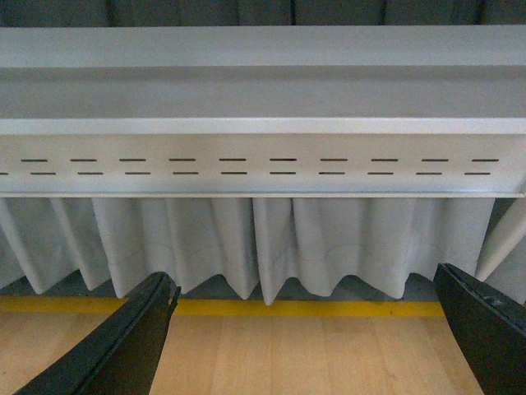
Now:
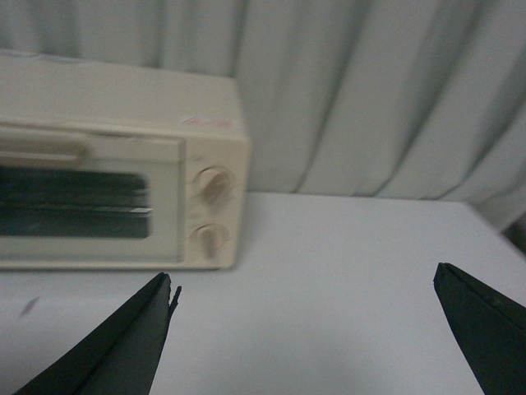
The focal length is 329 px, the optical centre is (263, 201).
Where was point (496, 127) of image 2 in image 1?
out of view
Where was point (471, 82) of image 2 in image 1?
out of view
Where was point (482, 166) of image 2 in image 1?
out of view
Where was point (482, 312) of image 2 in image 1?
on the gripper
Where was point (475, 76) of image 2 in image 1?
out of view
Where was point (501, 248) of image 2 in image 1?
out of view
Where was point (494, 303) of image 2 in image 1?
on the gripper
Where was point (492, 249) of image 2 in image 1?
out of view
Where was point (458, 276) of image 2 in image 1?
on the gripper
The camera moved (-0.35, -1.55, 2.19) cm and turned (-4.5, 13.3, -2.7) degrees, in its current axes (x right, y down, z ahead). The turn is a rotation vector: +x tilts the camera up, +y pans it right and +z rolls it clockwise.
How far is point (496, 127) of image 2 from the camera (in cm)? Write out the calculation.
In image 1: out of view, so can't triangulate
Depth ≈ 57.3 cm
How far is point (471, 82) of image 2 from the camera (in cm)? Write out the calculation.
In image 1: out of view, so can't triangulate
Depth ≈ 50.3 cm
